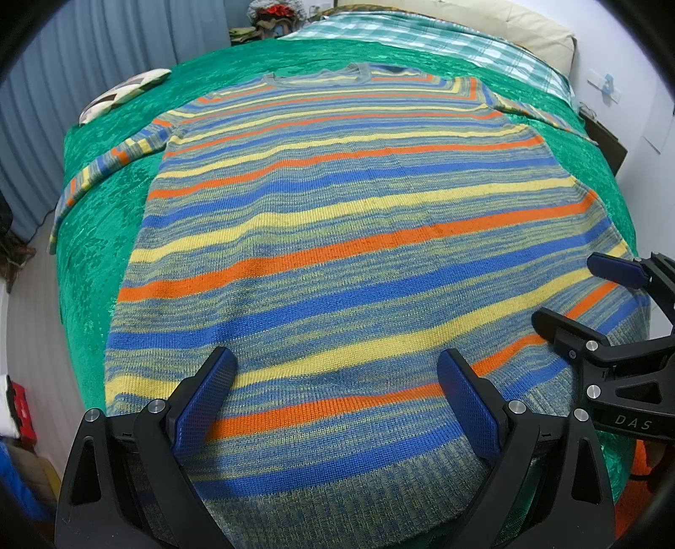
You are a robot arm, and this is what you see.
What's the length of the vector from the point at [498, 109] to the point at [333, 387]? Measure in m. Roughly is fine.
0.39 m
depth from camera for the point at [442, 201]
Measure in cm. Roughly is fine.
15 cm
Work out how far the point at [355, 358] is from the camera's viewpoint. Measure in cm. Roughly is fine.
10 cm
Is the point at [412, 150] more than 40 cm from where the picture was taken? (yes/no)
No
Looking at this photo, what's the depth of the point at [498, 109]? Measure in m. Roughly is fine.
0.25 m
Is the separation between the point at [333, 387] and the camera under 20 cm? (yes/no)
Yes
